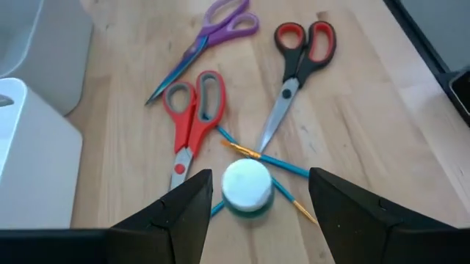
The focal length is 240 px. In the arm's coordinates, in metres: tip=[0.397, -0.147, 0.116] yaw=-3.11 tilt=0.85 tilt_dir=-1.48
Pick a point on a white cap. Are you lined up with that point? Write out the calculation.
White cap: at (247, 182)
Spot straight below the gripper: (258, 187)
Gap right in the image ~ -0.006 m
Gap up in the image ~ 0.003 m
Image right, in the arm's axes = (cos(yaw), sin(yaw)) = (cos(-3.11), sin(-3.11)) = (-1.000, -0.032)
Image up, in the arm's axes = (-sin(yaw), cos(yaw)) = (0.032, -1.000)
Move = gap right * image right + gap up * image up = -0.006 * (-1.000, -0.032) + 0.003 * (0.032, -1.000) = (0.006, -0.003) m
New position = tip + move = (0.397, -0.147) + (0.006, -0.003) = (0.403, -0.150) m
Distance to move = sqrt(0.006**2 + (-0.003)**2) = 0.007 m
Lined up (within 0.02 m)? 0.007 < 0.02, so yes
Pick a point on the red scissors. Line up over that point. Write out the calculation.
Red scissors: at (194, 124)
Spot straight below the gripper: (258, 187)
Gap right in the image ~ -0.061 m
Gap up in the image ~ 0.093 m
Image right, in the arm's axes = (cos(yaw), sin(yaw)) = (cos(-3.11), sin(-3.11)) = (-1.000, -0.032)
Image up, in the arm's axes = (-sin(yaw), cos(yaw)) = (0.032, -1.000)
Move = gap right * image right + gap up * image up = -0.061 * (-1.000, -0.032) + 0.093 * (0.032, -1.000) = (0.064, -0.091) m
New position = tip + move = (0.397, -0.147) + (0.064, -0.091) = (0.461, -0.238) m
Distance to move = sqrt(0.064**2 + (-0.091)**2) = 0.111 m
Already lined up (within 0.02 m)? 0.111 >= 0.02, so no
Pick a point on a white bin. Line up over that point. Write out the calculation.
White bin: at (46, 26)
Spot straight below the gripper: (258, 187)
Gap right in the image ~ -0.214 m
Gap up in the image ~ 0.184 m
Image right, in the arm's axes = (cos(yaw), sin(yaw)) = (cos(-3.11), sin(-3.11)) = (-1.000, -0.032)
Image up, in the arm's axes = (-sin(yaw), cos(yaw)) = (0.032, -1.000)
Move = gap right * image right + gap up * image up = -0.214 * (-1.000, -0.032) + 0.184 * (0.032, -1.000) = (0.220, -0.177) m
New position = tip + move = (0.397, -0.147) + (0.220, -0.177) = (0.617, -0.324) m
Distance to move = sqrt(0.220**2 + (-0.177)**2) = 0.282 m
Already lined up (within 0.02 m)? 0.282 >= 0.02, so no
